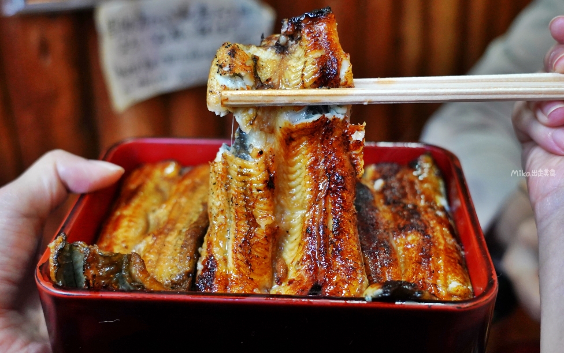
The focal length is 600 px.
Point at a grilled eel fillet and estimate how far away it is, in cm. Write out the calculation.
Position in the image: (285, 170)
Opposite edges: (280, 292), (291, 19)
Size in pixels = √((291 - 280)² + (292 - 19)²) = 273 px
Actual size ≈ 11.5 cm
Distance = focal length · actual size / size in pixels = 600 · 11.5 / 273 = 25.3 cm
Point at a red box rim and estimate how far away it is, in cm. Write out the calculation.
Position in the image: (278, 300)
Opposite edges: (38, 262), (488, 256)
Size in pixels = √((488 - 38)² + (262 - 256)²) = 450 px
Actual size ≈ 16.7 cm
Distance = focal length · actual size / size in pixels = 600 · 16.7 / 450 = 22.3 cm
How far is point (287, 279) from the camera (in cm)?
25.1
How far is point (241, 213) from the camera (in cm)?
25.4
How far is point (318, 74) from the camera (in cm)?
24.6
